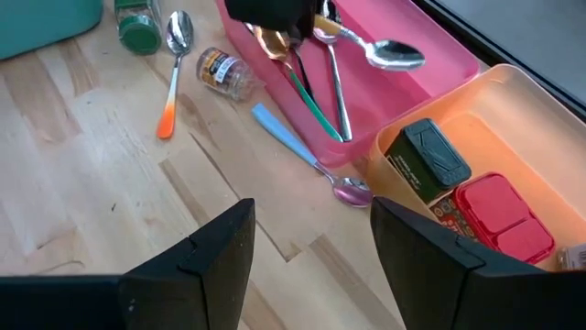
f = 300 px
<question>Which side of the light-blue-handled spoon at (352, 192) would I tap, left or right as seen in the image, to move it farther from the orange-tipped spoon at (179, 27)?</question>
<answer>left</answer>
<question>Sweeping a ruler's edge top-to-bottom across the picture, which object does it meet first, the light-blue-handled spoon at (352, 192) or the orange-tipped spoon at (179, 27)?</question>
<answer>the orange-tipped spoon</answer>
<question>If this photo were flipped top to bottom, would the orange-tipped spoon at (179, 27) appear to the right or left of the light-blue-handled spoon at (352, 192)?</question>
<answer>left</answer>
